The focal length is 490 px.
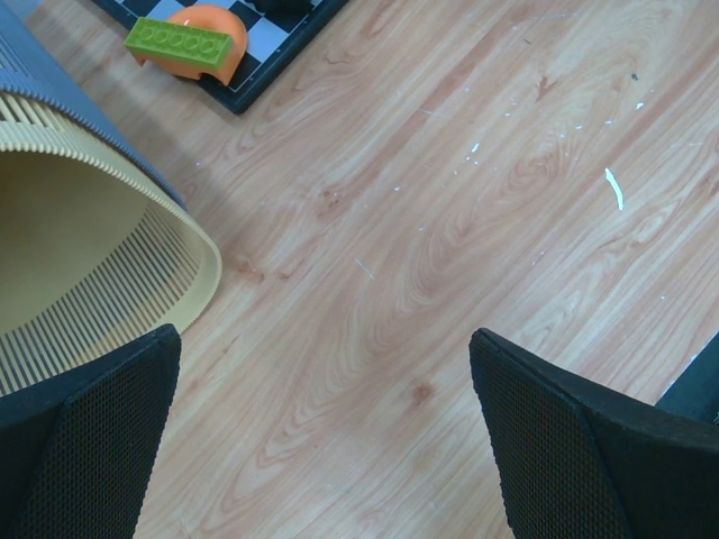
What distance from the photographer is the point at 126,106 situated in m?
0.46

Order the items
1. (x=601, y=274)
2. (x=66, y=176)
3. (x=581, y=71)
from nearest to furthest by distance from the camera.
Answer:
(x=601, y=274), (x=581, y=71), (x=66, y=176)

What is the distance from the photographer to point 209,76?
429 millimetres

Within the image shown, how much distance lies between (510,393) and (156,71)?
48.1 centimetres

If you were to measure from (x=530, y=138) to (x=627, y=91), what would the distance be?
81 mm

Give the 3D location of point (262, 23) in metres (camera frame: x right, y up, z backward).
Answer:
(-0.089, 0.225, -0.438)

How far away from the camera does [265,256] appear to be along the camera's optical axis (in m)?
0.40

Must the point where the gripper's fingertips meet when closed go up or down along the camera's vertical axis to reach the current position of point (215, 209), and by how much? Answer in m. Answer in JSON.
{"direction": "up", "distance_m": 0.073}

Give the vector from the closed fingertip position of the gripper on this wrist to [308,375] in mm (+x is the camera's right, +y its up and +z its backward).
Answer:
(-28, -61, -221)

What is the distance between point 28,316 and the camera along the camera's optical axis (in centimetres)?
40.5

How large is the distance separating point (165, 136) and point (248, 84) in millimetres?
97

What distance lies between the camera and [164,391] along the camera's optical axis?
0.13m

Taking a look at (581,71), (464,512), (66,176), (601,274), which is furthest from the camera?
(66,176)

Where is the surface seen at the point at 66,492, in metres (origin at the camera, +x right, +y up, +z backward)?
(-0.052, -0.040, -0.082)

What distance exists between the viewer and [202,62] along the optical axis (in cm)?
40.0

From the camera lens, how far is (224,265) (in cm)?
40.4

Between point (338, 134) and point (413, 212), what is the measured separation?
0.10 metres

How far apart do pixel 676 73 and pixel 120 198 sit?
464 millimetres

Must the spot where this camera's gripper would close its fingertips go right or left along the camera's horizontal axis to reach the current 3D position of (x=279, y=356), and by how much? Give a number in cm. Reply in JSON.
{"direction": "left", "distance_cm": 5.2}

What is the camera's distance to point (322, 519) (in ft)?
1.12

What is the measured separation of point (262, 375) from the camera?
1.232 feet

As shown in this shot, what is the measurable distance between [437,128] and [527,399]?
13.08 inches

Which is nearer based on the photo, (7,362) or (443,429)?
(443,429)

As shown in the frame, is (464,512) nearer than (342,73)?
Yes

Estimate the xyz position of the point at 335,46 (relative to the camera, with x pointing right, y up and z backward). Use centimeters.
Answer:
(-2.3, 20.4, -44.4)

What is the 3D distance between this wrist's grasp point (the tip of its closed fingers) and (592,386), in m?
0.08

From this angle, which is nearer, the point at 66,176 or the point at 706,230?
the point at 706,230
